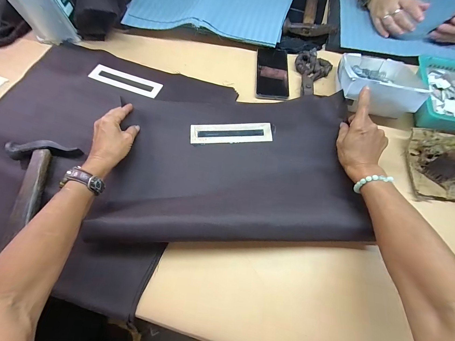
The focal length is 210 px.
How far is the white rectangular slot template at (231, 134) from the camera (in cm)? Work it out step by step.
Endpoints: (190, 134), (272, 132)
Actual size ≈ 16.1 cm
Size in the image = √((272 − 190)² + (134 − 132)²) = 82 px
Depth = focal length × actual size / size in the image = 210 × 16.1 / 82 = 41.2 cm
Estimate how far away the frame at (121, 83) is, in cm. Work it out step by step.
Endpoints: (92, 70), (159, 92)
Actual size ≈ 15.1 cm
Size in the image = √((159 − 92)² + (92 − 70)²) = 71 px
Depth = focal length × actual size / size in the image = 210 × 15.1 / 71 = 44.7 cm
